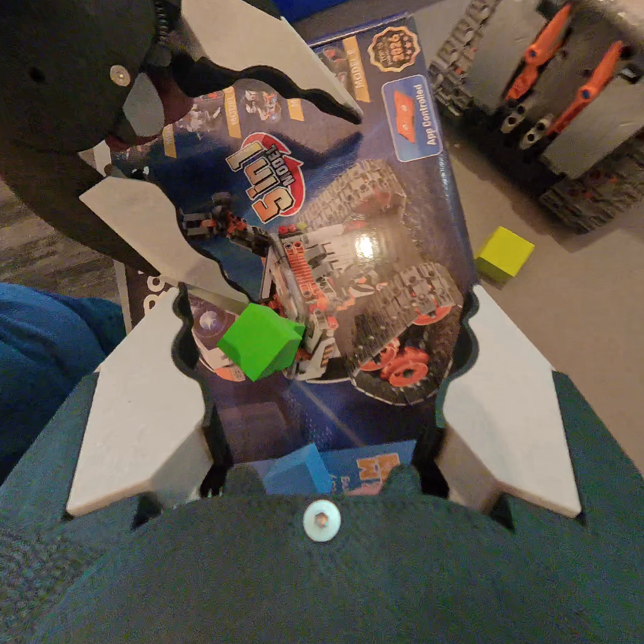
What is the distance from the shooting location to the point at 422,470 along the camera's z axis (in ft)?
0.56

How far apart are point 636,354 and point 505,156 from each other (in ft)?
0.53

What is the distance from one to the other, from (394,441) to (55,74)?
0.21m

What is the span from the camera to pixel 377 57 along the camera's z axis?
18.5 cm

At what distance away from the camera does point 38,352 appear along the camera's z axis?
388mm

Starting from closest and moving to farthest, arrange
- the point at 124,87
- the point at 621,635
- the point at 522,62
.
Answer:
the point at 621,635 → the point at 124,87 → the point at 522,62

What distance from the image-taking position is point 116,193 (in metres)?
0.12

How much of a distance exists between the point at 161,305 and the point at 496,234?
0.673ft

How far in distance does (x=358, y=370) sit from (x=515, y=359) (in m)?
0.10

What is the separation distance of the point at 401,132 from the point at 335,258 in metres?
0.09

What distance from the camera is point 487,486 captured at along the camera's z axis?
0.06 metres

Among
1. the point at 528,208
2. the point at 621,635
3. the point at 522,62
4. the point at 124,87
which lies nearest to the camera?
the point at 621,635

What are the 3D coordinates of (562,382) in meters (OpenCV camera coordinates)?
(0.062, 0.015, 0.080)

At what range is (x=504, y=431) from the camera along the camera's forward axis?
0.225ft

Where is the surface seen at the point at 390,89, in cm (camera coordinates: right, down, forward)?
(4.3, -14.4, 18.4)

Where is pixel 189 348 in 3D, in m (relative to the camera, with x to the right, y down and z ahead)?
(-0.042, 0.008, 0.102)

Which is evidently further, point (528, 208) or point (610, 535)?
point (528, 208)

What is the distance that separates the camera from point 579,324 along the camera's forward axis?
21.8 centimetres

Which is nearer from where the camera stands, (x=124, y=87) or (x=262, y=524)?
(x=262, y=524)

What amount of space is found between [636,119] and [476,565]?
19.4 cm

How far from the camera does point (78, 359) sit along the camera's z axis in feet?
1.42

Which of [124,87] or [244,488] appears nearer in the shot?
[244,488]

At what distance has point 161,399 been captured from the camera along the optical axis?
75 mm
